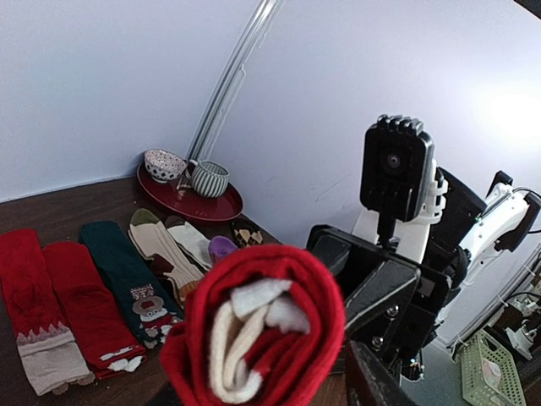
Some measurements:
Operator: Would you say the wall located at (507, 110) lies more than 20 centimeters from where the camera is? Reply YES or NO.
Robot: YES
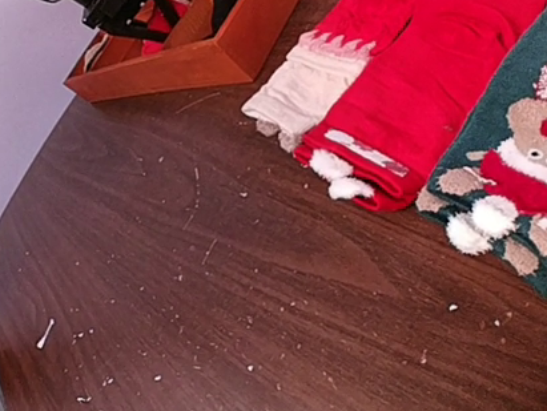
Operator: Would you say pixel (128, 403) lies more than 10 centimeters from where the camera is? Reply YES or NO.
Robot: YES
